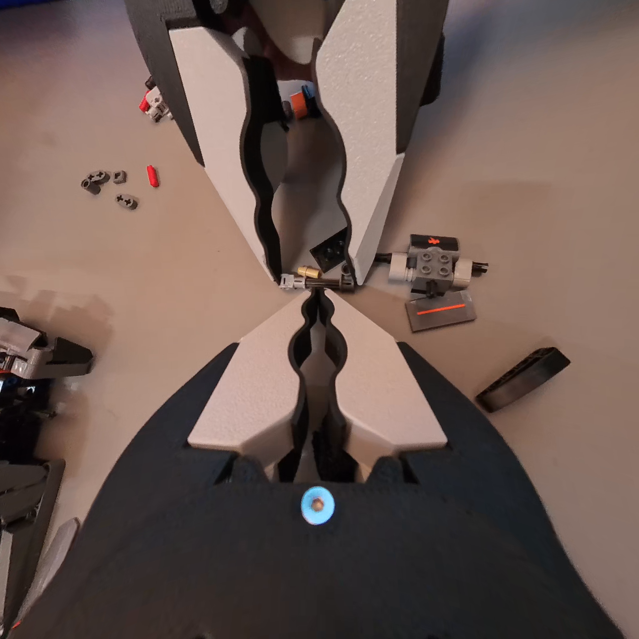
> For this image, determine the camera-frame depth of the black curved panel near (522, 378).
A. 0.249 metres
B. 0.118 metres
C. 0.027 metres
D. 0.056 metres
B.
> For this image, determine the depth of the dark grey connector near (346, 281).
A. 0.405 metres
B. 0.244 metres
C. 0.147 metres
C.
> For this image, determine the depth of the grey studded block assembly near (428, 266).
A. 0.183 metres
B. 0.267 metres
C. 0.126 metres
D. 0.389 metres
C.
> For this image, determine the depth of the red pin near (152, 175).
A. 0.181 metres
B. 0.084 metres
A.
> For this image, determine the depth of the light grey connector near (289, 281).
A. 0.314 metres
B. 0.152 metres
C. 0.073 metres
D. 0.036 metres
B.
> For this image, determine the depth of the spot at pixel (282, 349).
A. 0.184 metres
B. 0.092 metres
B.
